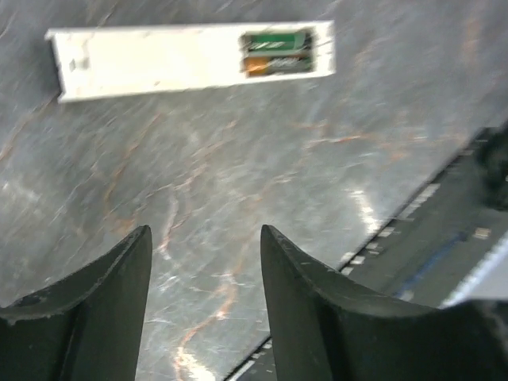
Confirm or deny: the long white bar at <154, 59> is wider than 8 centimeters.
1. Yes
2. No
2
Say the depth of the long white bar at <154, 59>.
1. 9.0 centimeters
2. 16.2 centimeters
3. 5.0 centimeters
2
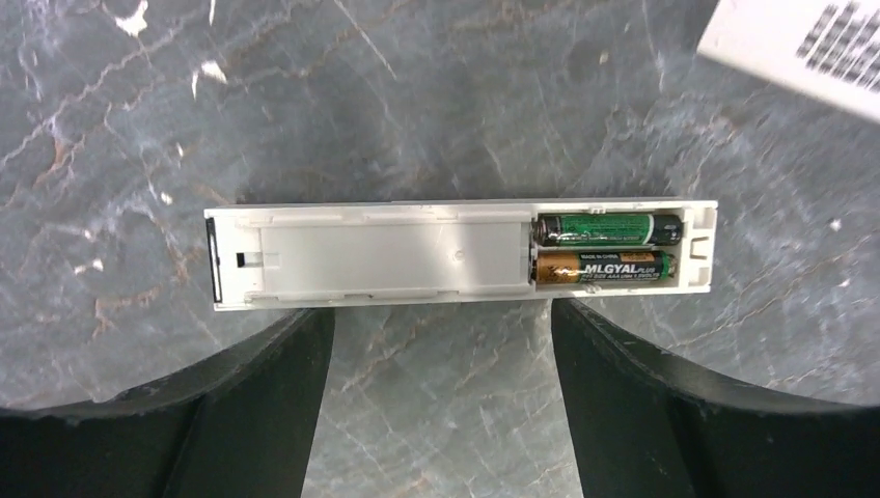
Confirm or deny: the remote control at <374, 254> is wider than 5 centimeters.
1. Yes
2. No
2
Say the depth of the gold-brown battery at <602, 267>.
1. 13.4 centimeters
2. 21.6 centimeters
1
